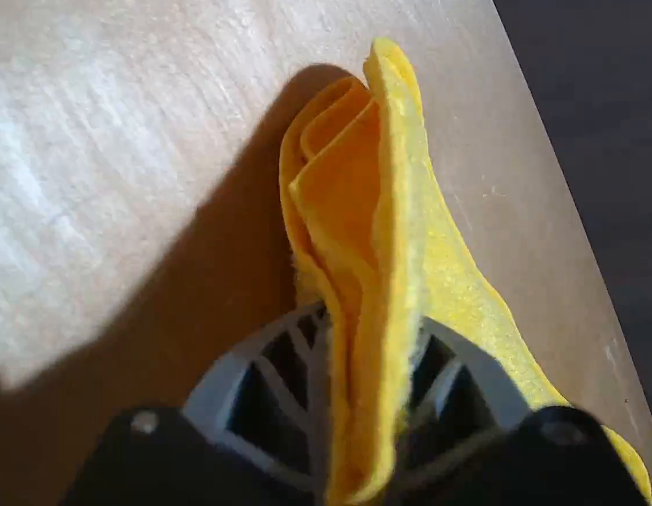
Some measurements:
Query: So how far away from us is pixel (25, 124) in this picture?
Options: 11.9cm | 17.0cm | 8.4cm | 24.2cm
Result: 11.9cm
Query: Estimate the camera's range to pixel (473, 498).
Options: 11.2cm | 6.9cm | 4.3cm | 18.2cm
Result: 6.9cm
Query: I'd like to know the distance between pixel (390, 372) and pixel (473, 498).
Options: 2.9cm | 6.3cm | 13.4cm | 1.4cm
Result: 2.9cm
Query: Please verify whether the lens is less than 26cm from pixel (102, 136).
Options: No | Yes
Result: Yes
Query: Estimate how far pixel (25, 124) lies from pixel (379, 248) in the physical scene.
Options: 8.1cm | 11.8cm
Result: 8.1cm
